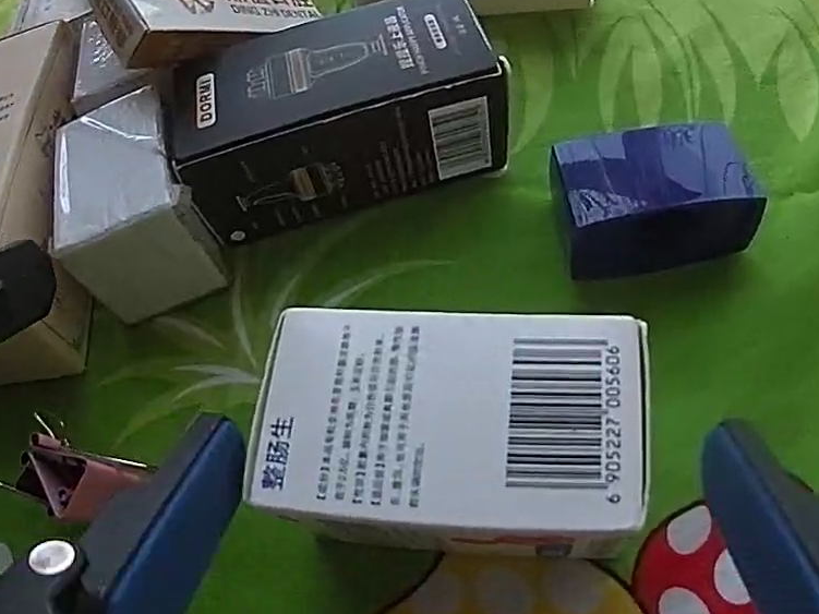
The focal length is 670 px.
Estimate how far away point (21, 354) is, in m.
0.15
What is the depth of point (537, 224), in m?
0.18
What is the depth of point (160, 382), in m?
0.16
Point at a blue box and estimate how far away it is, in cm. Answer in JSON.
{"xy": [657, 199], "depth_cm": 15.1}
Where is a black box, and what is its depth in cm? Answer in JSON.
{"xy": [346, 111], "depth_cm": 15.3}
